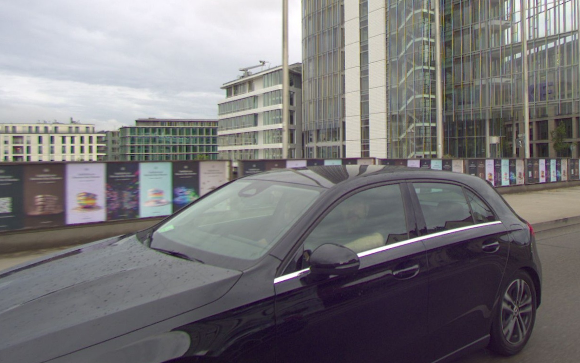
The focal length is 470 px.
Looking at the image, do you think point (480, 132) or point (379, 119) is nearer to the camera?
point (480, 132)

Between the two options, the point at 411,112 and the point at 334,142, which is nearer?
the point at 411,112

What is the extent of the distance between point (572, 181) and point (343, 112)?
57.4 metres

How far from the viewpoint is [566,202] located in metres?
12.1

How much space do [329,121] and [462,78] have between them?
2356 cm

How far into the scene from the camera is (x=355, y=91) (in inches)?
2805

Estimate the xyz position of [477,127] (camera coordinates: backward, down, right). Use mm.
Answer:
(-61043, -6934, 25439)

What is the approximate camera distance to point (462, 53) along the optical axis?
61.4 metres

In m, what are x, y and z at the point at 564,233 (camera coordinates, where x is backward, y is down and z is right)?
(-8.34, 0.93, 5.09)

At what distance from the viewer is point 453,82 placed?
6267 centimetres

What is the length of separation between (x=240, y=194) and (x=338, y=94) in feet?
239

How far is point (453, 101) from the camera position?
62933 millimetres

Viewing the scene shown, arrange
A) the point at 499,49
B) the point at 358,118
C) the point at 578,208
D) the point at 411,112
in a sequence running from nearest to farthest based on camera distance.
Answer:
the point at 578,208 → the point at 499,49 → the point at 411,112 → the point at 358,118

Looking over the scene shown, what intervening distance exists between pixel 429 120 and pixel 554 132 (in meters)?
19.3

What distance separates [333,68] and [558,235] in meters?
70.0

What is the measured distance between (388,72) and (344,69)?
33.7 ft

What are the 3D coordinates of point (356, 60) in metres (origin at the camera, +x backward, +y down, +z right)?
(-70.84, -17.90, 10.50)

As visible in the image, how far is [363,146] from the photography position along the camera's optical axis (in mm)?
71528

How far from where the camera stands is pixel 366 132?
72.1 metres

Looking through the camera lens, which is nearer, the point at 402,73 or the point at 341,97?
the point at 402,73

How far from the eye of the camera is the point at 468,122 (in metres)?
62.3

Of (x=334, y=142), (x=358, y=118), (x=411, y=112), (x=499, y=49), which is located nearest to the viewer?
(x=499, y=49)

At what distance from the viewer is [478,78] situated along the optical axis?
60.3m
